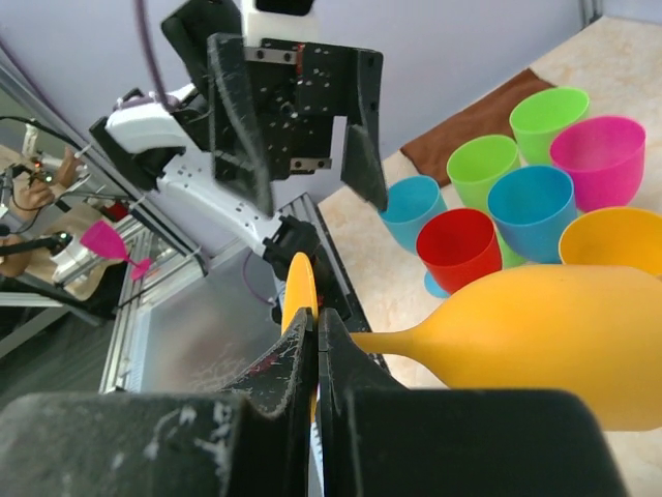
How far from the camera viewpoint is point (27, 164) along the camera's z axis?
766mm

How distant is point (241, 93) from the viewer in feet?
0.856

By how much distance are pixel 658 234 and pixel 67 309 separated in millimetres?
3273

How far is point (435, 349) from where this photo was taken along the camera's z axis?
17.5 centimetres

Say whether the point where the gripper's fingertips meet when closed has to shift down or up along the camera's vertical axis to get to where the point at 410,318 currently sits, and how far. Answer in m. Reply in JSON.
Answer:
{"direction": "down", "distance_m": 0.077}

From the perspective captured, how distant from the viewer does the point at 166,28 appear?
1.076 feet

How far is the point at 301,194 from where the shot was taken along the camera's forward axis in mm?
959

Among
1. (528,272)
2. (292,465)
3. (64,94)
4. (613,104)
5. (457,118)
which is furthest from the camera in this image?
(457,118)

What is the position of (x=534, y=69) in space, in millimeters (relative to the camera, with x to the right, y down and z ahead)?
(414, -370, 816)

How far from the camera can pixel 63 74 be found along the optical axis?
2.271ft

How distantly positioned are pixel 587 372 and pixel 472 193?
1.123 ft

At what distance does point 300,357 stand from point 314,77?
25.7cm

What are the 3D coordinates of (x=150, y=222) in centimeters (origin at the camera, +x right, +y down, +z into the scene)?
(-39.6, -6.5, 88.6)

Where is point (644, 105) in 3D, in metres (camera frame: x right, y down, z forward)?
(0.485, -0.227, 0.619)

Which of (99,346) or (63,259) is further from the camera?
(99,346)

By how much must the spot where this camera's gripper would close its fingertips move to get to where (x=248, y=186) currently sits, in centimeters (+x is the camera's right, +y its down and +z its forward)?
(-5.1, -6.4, 12.2)

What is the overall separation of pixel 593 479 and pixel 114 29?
842 millimetres

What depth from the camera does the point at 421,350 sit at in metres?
0.178

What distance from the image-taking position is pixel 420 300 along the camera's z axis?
604mm

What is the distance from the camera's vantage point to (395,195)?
1.755ft

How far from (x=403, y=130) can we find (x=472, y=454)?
3.142 ft

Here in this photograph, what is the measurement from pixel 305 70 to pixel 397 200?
10.74 inches

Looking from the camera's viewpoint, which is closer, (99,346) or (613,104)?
(613,104)

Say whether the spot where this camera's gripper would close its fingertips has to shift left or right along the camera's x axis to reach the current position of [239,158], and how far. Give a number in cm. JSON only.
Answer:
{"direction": "left", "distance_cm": 5.9}

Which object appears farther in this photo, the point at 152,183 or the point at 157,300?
the point at 157,300

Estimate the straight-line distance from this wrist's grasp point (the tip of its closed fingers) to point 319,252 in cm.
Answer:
63.1

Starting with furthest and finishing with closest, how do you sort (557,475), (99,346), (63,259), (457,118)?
(99,346) → (63,259) → (457,118) → (557,475)
